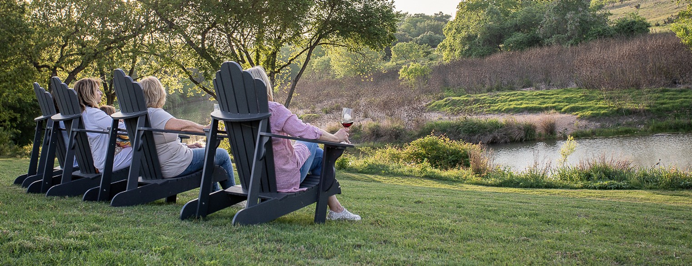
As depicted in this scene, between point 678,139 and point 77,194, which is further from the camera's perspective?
point 678,139

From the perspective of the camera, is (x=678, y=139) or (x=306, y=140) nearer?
(x=306, y=140)

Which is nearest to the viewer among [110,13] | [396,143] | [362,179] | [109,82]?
[362,179]

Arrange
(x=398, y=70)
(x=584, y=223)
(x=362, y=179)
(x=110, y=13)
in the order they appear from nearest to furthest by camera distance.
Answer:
(x=584, y=223), (x=362, y=179), (x=110, y=13), (x=398, y=70)

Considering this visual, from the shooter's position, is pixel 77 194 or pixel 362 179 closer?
pixel 77 194

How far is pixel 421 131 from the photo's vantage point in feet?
82.6

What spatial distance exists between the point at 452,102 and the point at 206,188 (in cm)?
2894

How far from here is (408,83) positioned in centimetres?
3916

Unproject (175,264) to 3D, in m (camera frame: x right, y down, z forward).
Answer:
(-0.90, 0.69, 2.64)

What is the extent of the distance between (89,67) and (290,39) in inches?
306

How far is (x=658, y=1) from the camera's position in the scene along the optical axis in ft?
210

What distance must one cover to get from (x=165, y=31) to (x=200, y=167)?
14.8 meters

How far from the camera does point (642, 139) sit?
19.9 m

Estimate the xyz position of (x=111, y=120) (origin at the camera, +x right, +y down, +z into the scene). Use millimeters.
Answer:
(-2592, -141, 5566)

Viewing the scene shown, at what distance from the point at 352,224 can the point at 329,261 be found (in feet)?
4.05

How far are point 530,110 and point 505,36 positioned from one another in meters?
26.5

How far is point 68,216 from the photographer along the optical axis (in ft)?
12.7

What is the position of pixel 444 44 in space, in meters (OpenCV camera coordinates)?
(12.04, -10.82, 61.47)

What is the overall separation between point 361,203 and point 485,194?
333cm

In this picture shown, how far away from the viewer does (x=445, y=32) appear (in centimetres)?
6194

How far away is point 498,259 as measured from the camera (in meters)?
3.20

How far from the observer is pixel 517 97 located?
98.2 ft

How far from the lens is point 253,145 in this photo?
154 inches
